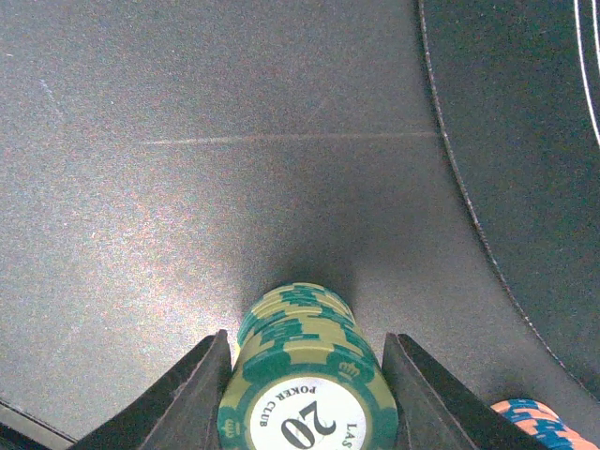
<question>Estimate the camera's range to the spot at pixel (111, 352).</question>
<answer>5.2 in</answer>
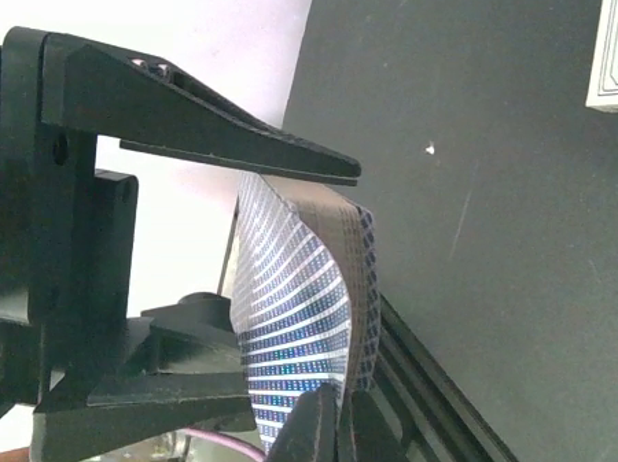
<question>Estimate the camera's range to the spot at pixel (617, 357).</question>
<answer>8.8 in</answer>
